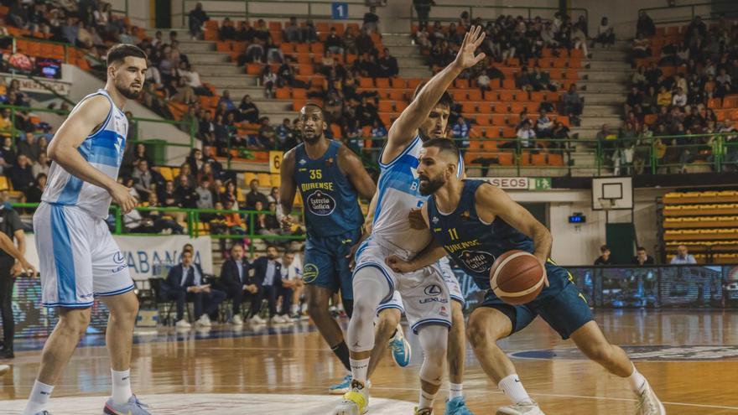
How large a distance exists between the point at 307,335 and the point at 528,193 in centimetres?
1381

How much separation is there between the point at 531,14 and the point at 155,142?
18280 mm

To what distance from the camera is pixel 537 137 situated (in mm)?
30297

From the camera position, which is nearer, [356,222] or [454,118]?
[356,222]

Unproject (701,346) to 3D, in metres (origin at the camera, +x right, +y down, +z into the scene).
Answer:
(3.88, 1.62, 12.53)

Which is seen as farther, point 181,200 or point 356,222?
point 181,200

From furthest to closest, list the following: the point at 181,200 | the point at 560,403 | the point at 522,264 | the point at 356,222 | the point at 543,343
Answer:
the point at 181,200 → the point at 543,343 → the point at 356,222 → the point at 560,403 → the point at 522,264

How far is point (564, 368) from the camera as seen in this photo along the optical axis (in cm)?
1012

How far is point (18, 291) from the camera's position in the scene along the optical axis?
1638 centimetres

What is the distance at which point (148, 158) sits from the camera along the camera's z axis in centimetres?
2202

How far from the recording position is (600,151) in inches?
1120

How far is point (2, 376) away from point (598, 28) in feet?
97.3

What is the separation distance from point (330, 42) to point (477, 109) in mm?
4888

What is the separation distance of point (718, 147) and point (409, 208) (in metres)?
22.2

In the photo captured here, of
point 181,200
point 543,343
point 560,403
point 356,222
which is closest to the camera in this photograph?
point 560,403

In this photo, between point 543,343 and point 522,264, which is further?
point 543,343

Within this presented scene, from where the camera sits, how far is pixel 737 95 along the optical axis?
31453mm

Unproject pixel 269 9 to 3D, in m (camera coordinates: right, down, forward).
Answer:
(-3.14, -6.26, 34.00)

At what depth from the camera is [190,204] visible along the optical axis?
20.6 metres

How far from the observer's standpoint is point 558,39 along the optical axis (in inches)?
1379

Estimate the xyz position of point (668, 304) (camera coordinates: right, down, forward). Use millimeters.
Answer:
(6374, 2068, 22844)

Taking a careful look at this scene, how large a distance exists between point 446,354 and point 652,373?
318 cm

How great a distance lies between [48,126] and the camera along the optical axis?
69.9ft
